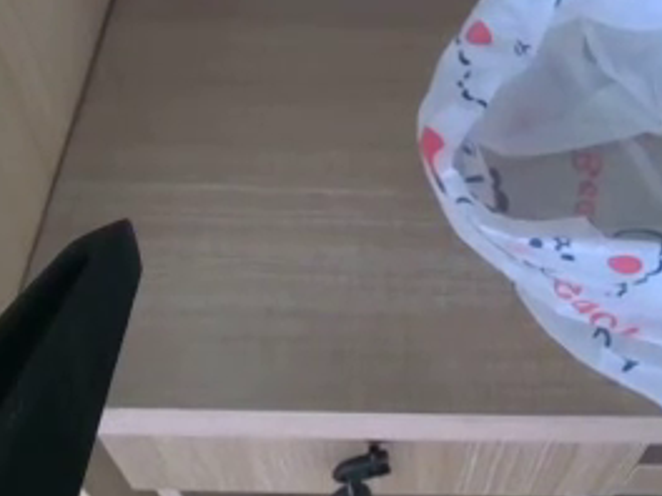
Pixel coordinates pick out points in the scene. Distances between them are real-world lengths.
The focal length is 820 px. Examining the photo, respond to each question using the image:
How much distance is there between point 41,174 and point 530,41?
0.261m

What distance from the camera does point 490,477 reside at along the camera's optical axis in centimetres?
45.1

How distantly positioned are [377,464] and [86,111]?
265mm

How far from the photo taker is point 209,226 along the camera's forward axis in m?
0.443

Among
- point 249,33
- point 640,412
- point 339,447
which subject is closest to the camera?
point 640,412

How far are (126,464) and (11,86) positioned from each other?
211mm

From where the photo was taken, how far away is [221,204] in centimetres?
45.3

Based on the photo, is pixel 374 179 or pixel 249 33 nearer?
pixel 374 179

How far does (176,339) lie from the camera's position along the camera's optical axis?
40.4 centimetres

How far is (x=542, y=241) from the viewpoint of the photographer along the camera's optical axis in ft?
0.952

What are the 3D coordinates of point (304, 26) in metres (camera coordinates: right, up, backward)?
(-0.016, 0.141, -0.537)

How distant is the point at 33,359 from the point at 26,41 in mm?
376

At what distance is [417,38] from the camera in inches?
20.78

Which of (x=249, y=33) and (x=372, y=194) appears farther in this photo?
(x=249, y=33)

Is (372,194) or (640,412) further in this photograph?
(372,194)

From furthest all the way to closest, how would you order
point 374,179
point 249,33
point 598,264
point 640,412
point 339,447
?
point 249,33 > point 374,179 > point 339,447 > point 640,412 > point 598,264

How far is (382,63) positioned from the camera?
1.691ft

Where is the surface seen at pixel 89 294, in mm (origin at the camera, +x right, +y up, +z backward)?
(-31, -6, -108)

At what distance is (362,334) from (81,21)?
0.261 meters

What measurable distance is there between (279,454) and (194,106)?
209 millimetres

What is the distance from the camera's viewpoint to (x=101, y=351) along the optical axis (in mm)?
113

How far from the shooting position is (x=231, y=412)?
38.1 cm

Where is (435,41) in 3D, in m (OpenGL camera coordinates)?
(0.066, 0.129, -0.526)
